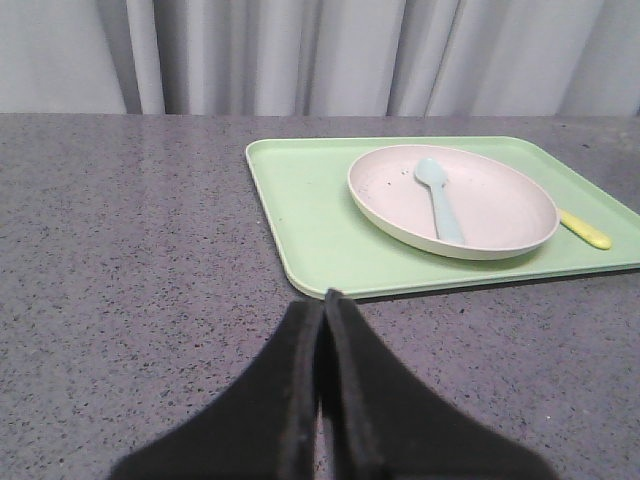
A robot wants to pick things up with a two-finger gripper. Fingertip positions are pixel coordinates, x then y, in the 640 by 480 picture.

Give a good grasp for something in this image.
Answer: [[252, 223], [280, 219]]

